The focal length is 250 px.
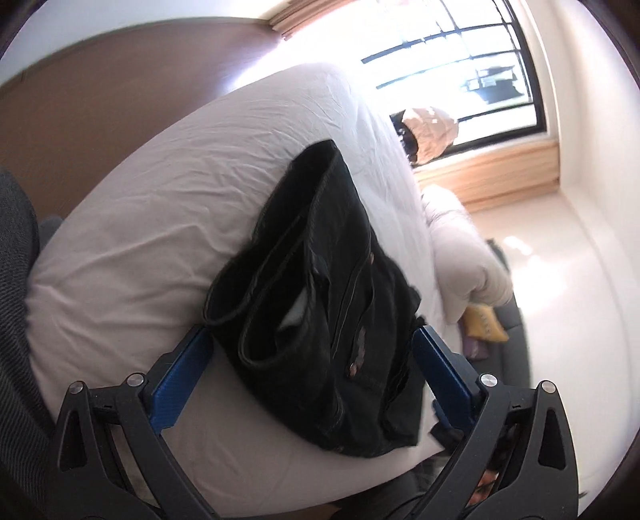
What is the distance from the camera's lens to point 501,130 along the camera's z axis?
189.4 centimetres

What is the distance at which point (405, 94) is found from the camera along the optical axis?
1.995 m

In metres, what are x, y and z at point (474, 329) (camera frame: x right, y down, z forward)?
(1.162, 0.504, 1.442)

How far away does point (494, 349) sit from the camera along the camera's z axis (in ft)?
4.798

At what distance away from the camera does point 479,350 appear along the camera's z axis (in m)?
1.423

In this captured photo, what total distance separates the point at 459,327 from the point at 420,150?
1584mm

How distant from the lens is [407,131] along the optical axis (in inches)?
74.49

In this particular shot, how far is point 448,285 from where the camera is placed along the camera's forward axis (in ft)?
3.783

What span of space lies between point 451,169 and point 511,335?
1831 millimetres

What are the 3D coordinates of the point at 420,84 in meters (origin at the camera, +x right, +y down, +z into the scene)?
(1.096, -1.769, 1.874)

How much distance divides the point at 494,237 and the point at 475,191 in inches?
23.18

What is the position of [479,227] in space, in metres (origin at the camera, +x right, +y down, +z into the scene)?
(1.976, -0.374, 2.418)

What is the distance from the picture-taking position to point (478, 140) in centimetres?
207.9

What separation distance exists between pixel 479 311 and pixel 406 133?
1.626m

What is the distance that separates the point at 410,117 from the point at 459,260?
54.29 inches

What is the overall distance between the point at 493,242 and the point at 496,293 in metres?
1.317

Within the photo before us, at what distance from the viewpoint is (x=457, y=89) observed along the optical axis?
70.26 inches

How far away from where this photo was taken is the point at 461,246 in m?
1.171
